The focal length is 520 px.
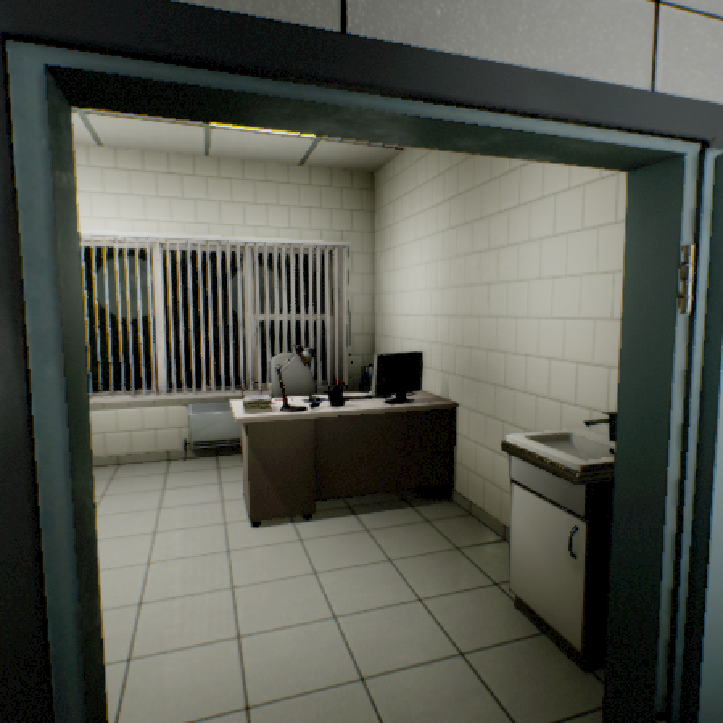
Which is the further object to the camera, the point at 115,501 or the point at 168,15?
the point at 115,501

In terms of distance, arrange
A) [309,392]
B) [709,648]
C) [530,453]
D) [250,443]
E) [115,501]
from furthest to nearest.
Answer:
1. [309,392]
2. [115,501]
3. [250,443]
4. [530,453]
5. [709,648]

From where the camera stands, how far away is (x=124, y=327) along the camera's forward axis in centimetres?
575

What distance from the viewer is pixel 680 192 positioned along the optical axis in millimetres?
1350

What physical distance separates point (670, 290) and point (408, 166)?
4.22m

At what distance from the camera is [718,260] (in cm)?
131

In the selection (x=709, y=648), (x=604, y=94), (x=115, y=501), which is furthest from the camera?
(x=115, y=501)

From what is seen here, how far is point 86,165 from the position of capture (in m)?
5.35

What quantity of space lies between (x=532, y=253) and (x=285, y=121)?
2480mm

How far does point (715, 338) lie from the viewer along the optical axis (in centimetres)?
132

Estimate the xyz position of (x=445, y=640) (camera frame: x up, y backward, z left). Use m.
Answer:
(-1.40, -2.57, -0.43)

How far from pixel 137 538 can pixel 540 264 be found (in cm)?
340

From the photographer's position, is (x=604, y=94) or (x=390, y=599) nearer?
(x=604, y=94)

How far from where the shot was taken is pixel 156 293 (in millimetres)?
5769

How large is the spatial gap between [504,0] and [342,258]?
200 inches

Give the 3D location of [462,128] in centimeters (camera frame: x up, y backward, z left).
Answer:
(54, -117, -24)

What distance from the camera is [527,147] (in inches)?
51.3

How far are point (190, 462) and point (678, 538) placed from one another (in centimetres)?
513

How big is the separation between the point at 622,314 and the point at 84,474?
4.93ft

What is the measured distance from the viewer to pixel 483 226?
384cm

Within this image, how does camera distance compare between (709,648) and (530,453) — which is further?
(530,453)

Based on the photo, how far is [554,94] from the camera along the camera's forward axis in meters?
1.18

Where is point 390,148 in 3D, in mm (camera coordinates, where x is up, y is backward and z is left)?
(2168, -5259, -309)
